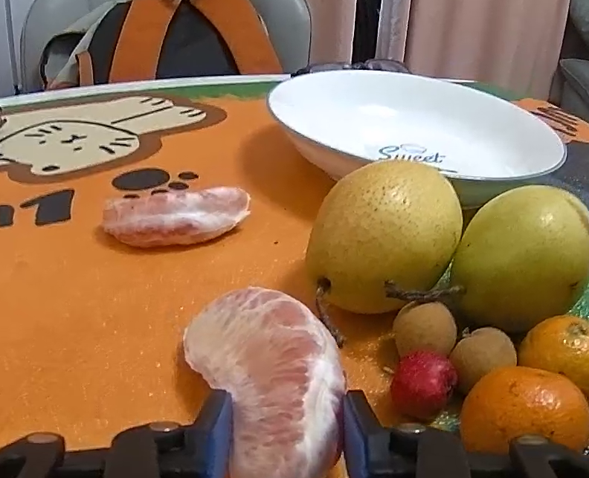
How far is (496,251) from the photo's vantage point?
0.205 meters

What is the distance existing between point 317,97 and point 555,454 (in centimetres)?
35.1

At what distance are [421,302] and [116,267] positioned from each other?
0.141m

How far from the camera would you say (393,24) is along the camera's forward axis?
164.4cm

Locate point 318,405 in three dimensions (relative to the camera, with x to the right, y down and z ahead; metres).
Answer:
(0.007, 0.044, 0.143)

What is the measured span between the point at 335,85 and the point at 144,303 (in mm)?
257

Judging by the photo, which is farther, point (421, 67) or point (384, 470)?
point (421, 67)

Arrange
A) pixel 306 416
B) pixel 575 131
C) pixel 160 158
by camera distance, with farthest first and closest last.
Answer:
pixel 575 131, pixel 160 158, pixel 306 416

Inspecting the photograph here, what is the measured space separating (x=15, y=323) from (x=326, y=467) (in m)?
0.152

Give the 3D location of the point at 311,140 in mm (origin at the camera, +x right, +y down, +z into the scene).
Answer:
(9, -54, 300)

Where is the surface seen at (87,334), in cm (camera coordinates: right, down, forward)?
(-8.5, 3.8, 21.3)

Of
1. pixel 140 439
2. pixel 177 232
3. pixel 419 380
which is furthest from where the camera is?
pixel 177 232

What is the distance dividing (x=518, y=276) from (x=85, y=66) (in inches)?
26.62

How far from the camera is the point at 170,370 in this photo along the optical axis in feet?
0.657

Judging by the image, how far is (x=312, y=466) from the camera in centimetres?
13.3

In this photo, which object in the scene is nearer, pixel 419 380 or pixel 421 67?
pixel 419 380

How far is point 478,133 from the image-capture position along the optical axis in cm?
40.5

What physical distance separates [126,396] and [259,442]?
0.072 metres

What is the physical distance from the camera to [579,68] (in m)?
1.855

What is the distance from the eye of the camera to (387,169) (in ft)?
0.737

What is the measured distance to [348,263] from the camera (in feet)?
0.680

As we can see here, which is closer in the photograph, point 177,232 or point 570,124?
point 177,232

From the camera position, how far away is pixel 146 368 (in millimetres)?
200
